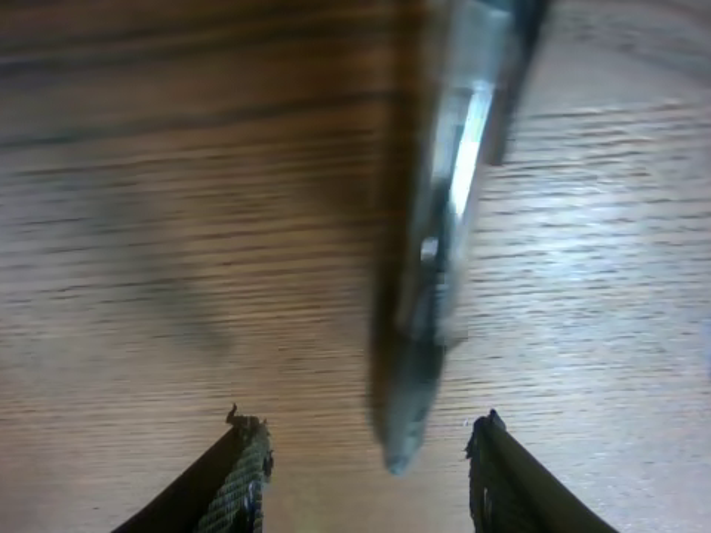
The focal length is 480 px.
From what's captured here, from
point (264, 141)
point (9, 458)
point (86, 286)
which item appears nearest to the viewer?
point (264, 141)

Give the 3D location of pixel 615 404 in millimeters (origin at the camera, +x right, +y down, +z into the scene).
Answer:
(66, 35, 119)

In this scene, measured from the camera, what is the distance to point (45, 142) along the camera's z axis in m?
0.077

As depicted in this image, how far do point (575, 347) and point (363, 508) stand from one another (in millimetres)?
92

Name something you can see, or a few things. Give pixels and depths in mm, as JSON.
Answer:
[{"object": "dark pen", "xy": [436, 222], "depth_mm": 82}]

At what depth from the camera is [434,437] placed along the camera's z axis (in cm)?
12.9

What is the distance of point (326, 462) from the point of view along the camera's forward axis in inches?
5.42

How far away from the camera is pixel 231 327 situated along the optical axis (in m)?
0.103

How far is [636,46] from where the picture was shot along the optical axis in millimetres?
66

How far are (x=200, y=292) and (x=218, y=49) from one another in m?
0.047

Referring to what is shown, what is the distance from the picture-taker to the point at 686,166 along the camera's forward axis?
0.078 metres

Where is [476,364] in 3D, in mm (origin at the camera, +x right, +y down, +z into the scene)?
(28, 23, 110)

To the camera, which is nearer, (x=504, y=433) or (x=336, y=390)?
(x=504, y=433)

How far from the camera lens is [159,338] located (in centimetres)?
10.5

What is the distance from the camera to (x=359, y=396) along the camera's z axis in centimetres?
11.7

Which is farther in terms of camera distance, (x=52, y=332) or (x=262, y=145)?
(x=52, y=332)

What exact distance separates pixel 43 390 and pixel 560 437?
0.435 feet

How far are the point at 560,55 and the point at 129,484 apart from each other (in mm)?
158
